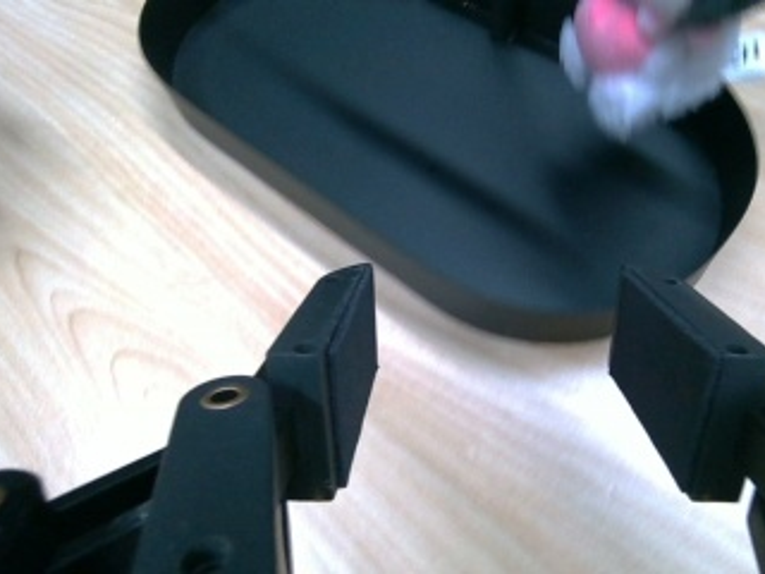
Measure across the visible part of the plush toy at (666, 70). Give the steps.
Real size: about 5.3 cm
Opposite edges: (565, 70), (723, 70)
Apparent size = 723 - 565 = 158 px
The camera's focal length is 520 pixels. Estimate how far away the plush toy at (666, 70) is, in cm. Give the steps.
Distance from the camera = focal length * real size / apparent size = 520 * 5.3 / 158 = 17.4 cm
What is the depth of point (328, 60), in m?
0.27
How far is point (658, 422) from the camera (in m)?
0.09
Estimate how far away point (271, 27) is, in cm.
28.1
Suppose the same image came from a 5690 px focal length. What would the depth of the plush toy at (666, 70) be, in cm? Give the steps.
Distance from the camera = focal length * real size / apparent size = 5690 * 5.3 / 158 = 190.9 cm
